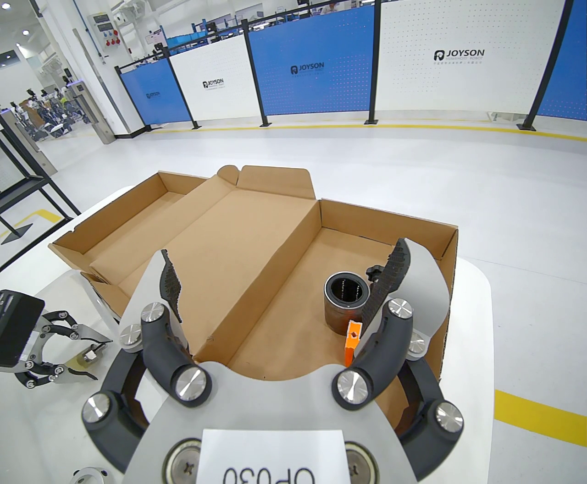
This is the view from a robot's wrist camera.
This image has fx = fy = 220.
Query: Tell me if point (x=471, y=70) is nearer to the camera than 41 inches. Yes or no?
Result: No
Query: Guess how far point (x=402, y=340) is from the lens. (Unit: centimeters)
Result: 7.0
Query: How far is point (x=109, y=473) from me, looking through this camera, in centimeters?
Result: 22.6
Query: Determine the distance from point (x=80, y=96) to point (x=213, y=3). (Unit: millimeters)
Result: 2784
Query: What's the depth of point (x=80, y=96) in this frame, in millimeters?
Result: 3702
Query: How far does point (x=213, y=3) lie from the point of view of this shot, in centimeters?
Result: 333.0
